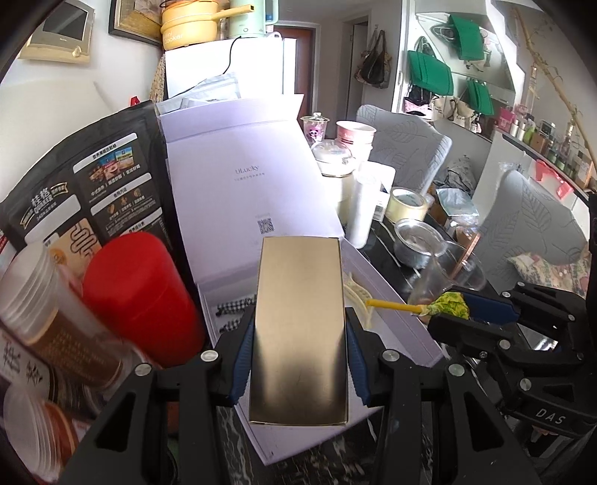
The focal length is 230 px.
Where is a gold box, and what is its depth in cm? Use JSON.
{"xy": [299, 379], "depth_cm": 9.1}
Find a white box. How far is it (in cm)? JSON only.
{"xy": [218, 140], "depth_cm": 30.5}
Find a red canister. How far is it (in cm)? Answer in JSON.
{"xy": [133, 287], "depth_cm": 15.2}
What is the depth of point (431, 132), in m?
0.524
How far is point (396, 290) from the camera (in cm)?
34.2
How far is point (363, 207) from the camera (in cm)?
35.0
